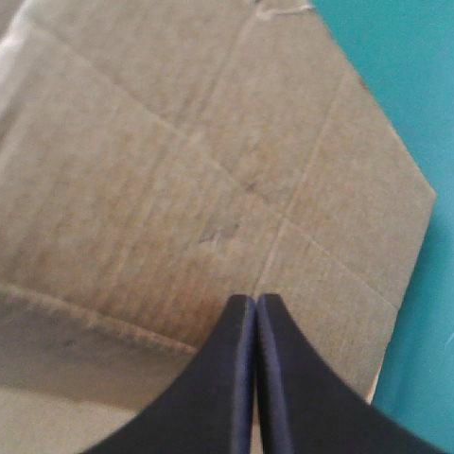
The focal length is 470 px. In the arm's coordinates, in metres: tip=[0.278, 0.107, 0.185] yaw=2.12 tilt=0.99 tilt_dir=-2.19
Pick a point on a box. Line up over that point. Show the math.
Box: pixel (182, 189)
Where the gripper would land: (379, 391)
Gap right in the picture ≈ -0.002 m
Gap up in the picture ≈ 0.026 m
Picture right, in the arm's axes = (cos(yaw), sin(yaw)) = (cos(2.12), sin(2.12)) = (-0.522, 0.853)
Picture up, in the arm's axes = (-sin(yaw), cos(yaw)) = (-0.853, -0.522)
Move = gap right × picture right + gap up × picture up = -0.002 × (-0.522, 0.853) + 0.026 × (-0.853, -0.522) = (-0.021, -0.015) m
Goal = tip + move = (0.278, 0.107) + (-0.021, -0.015) = (0.257, 0.092) m
Length of the move = √((-0.021)² + (-0.015)²) = 0.026 m
Lined up before the move (within 0.02 m)? 0.026 ≥ 0.02, so no
